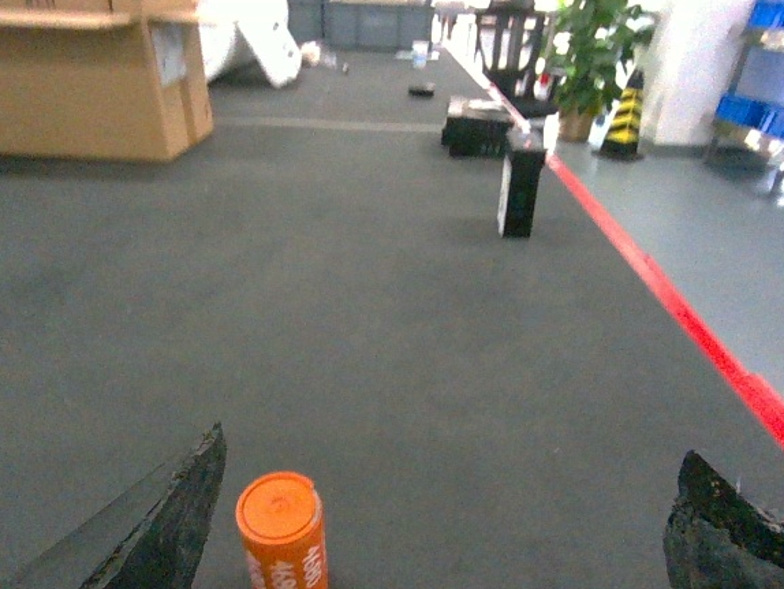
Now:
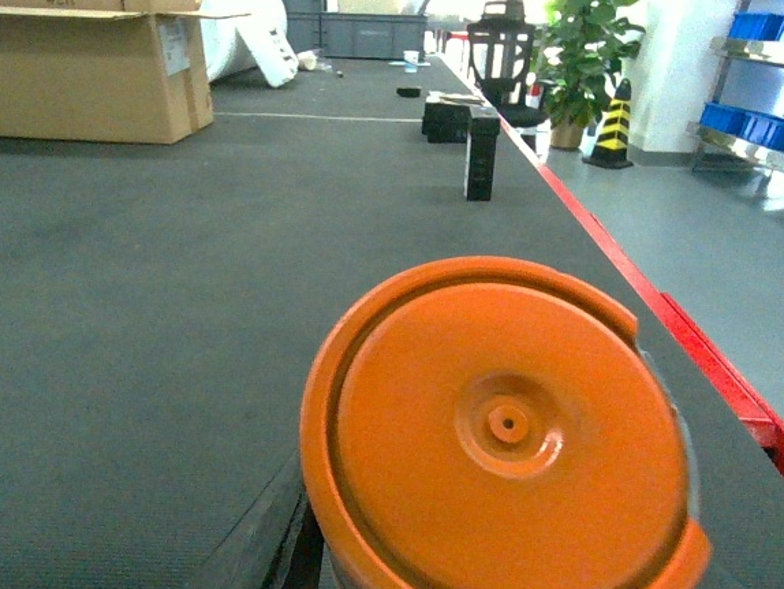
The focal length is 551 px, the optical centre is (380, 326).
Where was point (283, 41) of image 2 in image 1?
[285, 35]
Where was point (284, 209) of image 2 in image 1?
[298, 253]
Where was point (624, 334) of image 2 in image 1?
moved
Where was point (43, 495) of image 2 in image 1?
out of view
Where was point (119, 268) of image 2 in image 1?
[107, 343]
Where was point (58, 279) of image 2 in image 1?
[33, 361]
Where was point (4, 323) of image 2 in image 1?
out of view
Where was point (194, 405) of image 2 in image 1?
[202, 576]
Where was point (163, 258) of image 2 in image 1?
[159, 327]
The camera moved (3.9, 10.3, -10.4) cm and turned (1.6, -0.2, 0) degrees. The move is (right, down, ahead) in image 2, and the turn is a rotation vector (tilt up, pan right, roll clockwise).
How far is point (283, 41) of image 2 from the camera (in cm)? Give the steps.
Match in image 1: (285, 35)
Lens distortion: small
With the camera's turn undone = (285, 35) rotated by (-1.6, 0.2, 0) degrees = (288, 55)
Parallax in y = 55 - 41 = 14 px
Pixels from centre = 55 - 326 = -271 px
Depth = (focal length * move down - pixels from centre * move ahead) / parallax = (551 * 10.3 - (-271) * (-10.4)) / 14 = (5675.3 - 2818.4) / 14 = 2856.9 / 14 = 204.1 cm
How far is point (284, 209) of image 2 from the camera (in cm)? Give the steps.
Match in image 1: (298, 253)
Lens distortion: small
With the camera's turn undone = (298, 253) rotated by (-1.6, 0.2, 0) degrees = (300, 269)
Parallax in y = 269 - 209 = 60 px
Pixels from centre = 269 - 326 = -57 px
Depth = (focal length * move down - pixels from centre * move ahead) / parallax = (551 * 10.3 - (-57) * (-10.4)) / 60 = (5675.3 - 592.8) / 60 = 5082.5 / 60 = 84.7 cm
